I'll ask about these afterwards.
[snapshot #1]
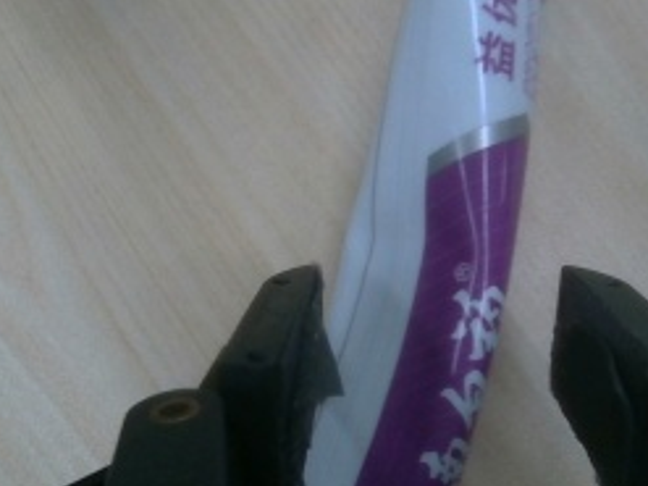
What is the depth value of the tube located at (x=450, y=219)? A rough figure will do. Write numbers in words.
Ten centimetres.
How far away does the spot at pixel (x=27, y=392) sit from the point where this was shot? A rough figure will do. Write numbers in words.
Fourteen centimetres.
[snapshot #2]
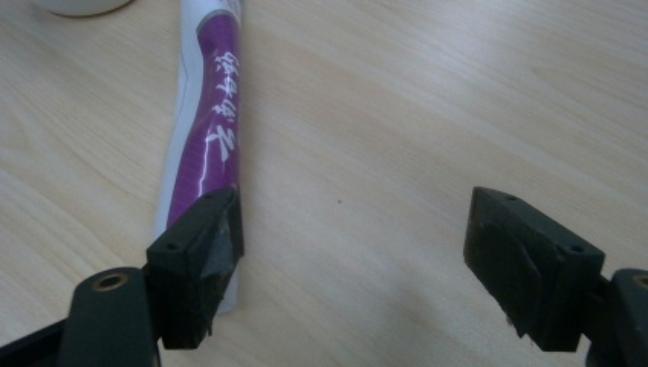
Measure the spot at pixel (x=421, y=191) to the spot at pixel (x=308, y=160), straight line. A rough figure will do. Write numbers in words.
Five centimetres.
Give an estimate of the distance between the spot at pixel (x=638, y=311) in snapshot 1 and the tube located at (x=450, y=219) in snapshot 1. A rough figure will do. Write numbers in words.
Four centimetres.
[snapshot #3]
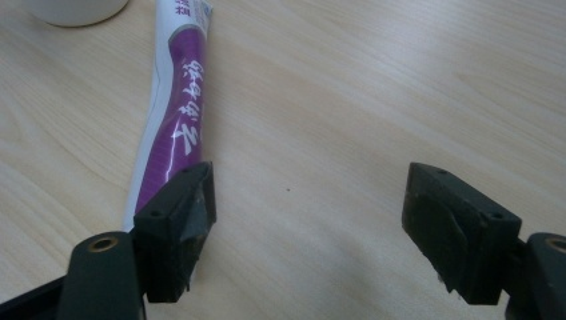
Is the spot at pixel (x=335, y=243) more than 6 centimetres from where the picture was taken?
Yes.
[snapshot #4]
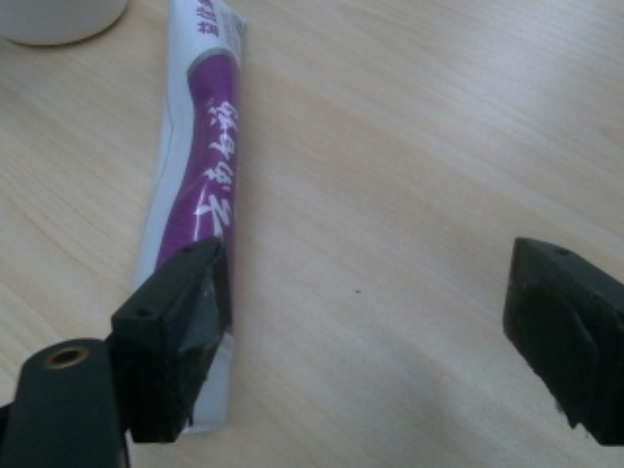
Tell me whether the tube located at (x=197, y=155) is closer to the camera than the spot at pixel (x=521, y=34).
Yes.
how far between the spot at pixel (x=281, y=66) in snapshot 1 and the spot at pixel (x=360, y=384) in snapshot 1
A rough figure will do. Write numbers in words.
Eight centimetres.
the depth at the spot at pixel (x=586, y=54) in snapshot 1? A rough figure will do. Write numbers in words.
Thirteen centimetres.
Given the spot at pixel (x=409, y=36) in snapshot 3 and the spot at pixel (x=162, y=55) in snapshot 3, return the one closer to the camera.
The spot at pixel (x=162, y=55) in snapshot 3.
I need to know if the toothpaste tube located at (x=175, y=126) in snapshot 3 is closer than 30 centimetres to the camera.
Yes.
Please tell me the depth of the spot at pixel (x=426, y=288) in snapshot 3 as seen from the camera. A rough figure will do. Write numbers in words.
Thirteen centimetres.
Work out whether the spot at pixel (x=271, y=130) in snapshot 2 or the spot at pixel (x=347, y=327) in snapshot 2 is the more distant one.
The spot at pixel (x=271, y=130) in snapshot 2.
